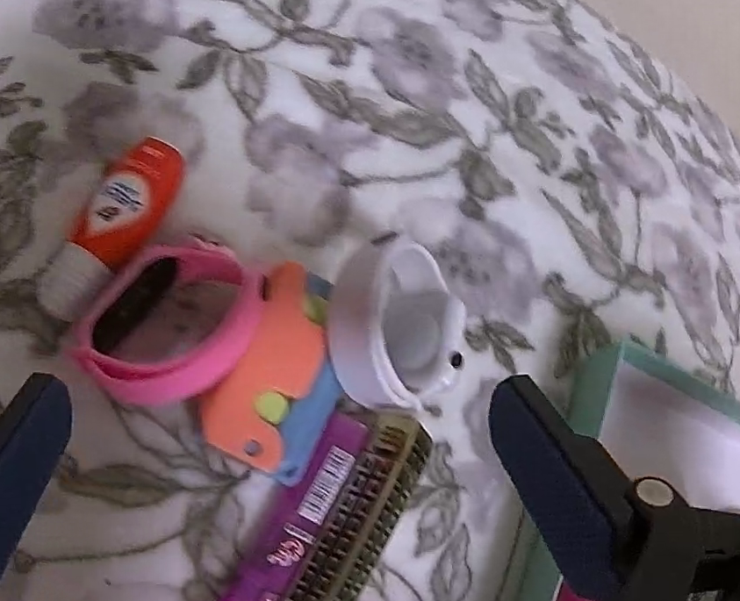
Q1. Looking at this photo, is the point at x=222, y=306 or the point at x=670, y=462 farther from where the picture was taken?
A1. the point at x=670, y=462

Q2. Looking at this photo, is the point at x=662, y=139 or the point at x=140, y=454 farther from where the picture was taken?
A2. the point at x=662, y=139

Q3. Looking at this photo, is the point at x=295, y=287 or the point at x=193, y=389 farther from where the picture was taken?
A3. the point at x=295, y=287

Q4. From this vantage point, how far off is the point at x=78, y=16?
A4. around 8.1 inches

